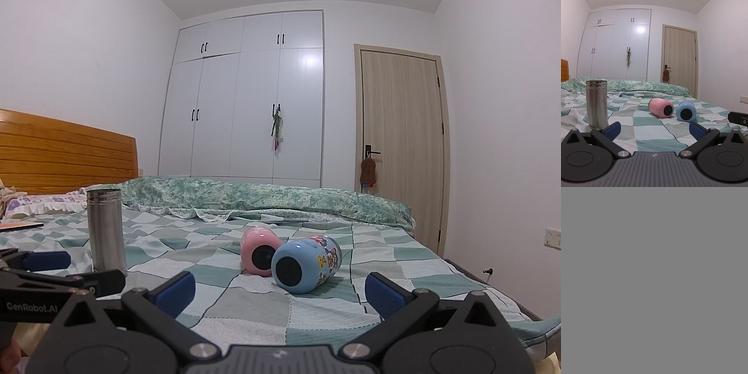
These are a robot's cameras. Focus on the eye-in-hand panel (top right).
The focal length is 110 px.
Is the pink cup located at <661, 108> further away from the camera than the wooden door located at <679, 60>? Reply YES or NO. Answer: NO
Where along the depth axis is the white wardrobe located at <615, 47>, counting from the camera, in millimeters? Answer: About 2159 mm
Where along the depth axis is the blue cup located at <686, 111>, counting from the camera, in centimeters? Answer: About 38.7 cm
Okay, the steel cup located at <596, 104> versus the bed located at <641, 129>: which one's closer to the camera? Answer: The steel cup
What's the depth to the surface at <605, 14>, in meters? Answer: About 2.032 m
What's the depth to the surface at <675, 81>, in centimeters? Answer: About 239.7 cm
